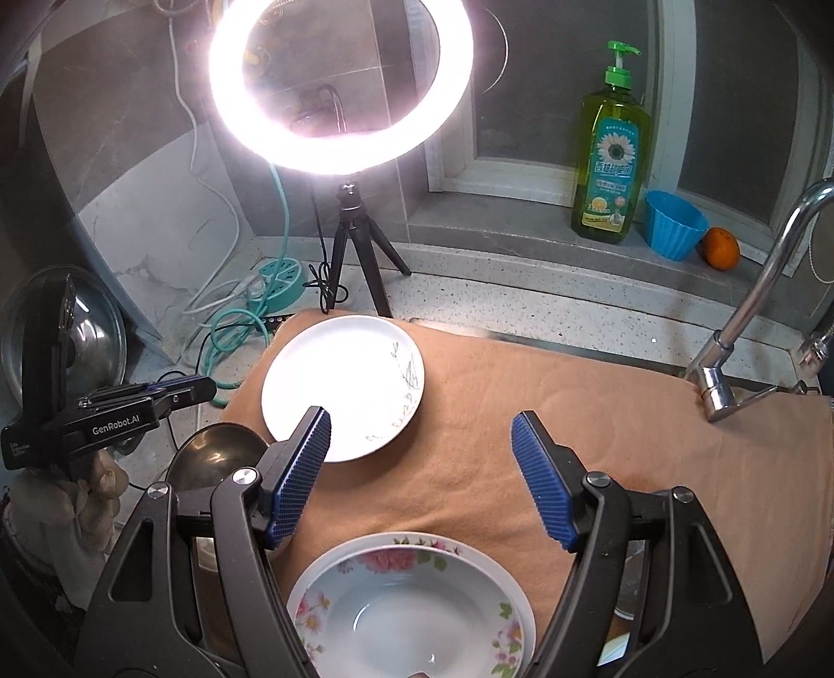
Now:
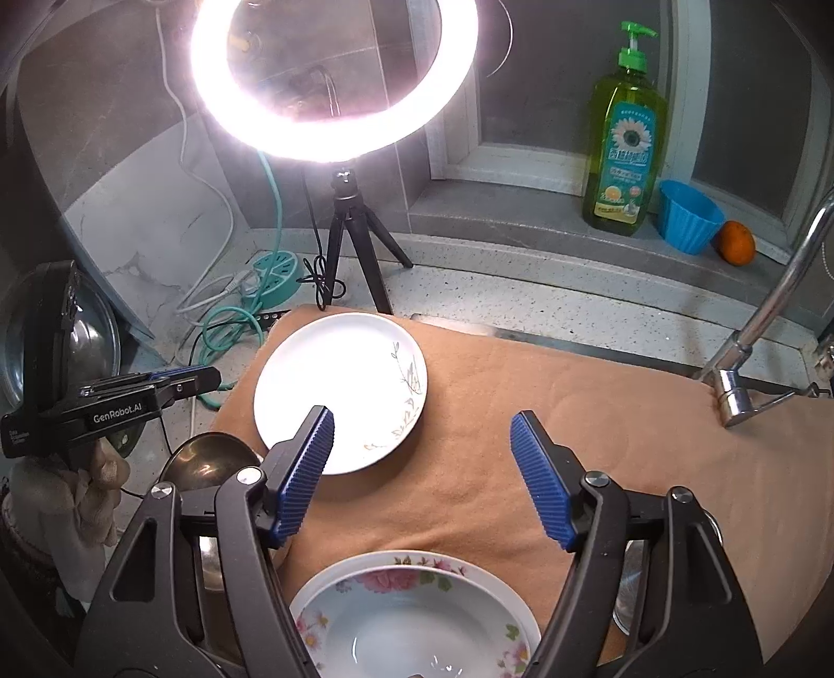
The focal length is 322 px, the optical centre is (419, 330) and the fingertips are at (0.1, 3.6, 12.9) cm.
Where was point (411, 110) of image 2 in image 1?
[412, 127]
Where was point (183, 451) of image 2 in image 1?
[195, 440]
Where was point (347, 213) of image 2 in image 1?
[351, 223]
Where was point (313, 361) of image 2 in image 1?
[316, 360]
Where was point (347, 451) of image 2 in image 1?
[348, 444]
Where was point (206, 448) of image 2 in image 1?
[216, 438]
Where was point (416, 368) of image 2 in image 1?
[414, 366]
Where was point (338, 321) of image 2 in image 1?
[340, 323]
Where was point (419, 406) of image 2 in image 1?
[417, 401]
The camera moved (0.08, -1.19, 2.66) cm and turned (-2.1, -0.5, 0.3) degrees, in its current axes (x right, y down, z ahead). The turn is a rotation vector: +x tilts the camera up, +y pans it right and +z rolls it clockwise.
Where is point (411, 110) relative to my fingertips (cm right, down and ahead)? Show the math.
Same point in image 1: (412, 127)
Lens distortion: too large to triangulate
Depth ≈ 24.3 cm
Right of the camera ≈ -0.7 cm
Down from the camera ≈ -19.9 cm
From the fingertips = (right, down, depth) − fingertips = (-0.7, -19.9, 24.3) − (0.1, 3.6, 12.9) = (-0.8, -23.5, 11.4) cm
Is that point where the fingertips would close? no
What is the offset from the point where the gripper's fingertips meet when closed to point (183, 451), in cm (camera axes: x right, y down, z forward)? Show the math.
Same point in image 1: (195, 440)
Lens distortion: too large to triangulate
Depth ≈ 22.4 cm
Right of the camera ≈ -21.9 cm
Down from the camera ≈ 11.3 cm
From the fingertips = (right, down, depth) − fingertips = (-21.9, 11.3, 22.4) − (0.1, 3.6, 12.9) = (-22.0, 7.7, 9.5) cm
Is that point where the fingertips would close? no
